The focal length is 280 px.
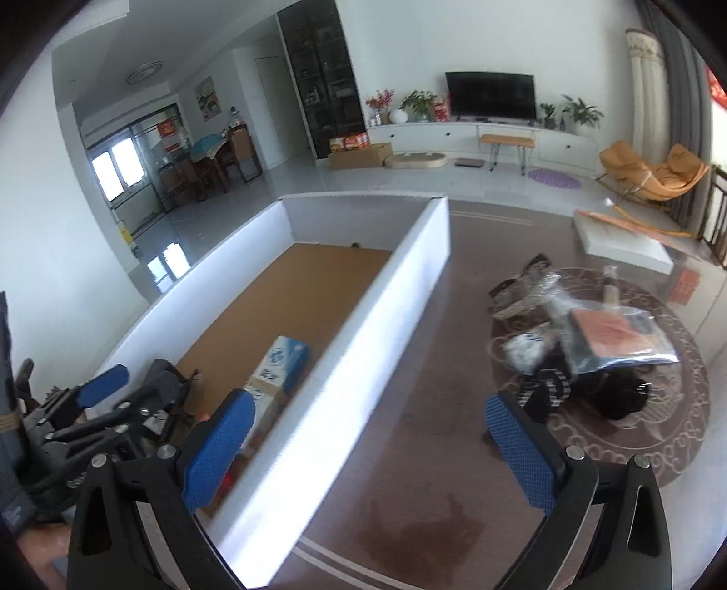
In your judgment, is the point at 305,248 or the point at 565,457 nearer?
the point at 565,457

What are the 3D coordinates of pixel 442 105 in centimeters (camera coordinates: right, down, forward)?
(75.0, -208.0, 217.5)

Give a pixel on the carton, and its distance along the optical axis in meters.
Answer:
(277, 372), 0.282 meters

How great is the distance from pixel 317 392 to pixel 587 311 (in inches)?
10.85

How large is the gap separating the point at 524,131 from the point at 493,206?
7.756 feet

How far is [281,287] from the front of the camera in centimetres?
43.5

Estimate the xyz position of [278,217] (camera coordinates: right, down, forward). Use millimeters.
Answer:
(-167, -177, 482)

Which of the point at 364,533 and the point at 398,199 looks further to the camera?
the point at 398,199

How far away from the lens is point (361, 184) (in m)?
2.34

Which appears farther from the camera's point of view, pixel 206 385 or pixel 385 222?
pixel 385 222

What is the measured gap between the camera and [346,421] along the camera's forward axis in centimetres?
21.6

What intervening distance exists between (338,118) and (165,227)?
2.94 meters

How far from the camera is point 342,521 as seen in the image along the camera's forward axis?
0.614 feet

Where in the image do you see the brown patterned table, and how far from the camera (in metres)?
(432, 454), 0.218 metres

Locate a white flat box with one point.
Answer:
[623,245]

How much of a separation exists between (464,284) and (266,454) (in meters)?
0.32

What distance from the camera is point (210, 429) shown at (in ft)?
0.25

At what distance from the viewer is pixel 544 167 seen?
205.4 centimetres

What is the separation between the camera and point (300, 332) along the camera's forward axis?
1.166 ft

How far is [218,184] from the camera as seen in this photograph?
366.4 centimetres
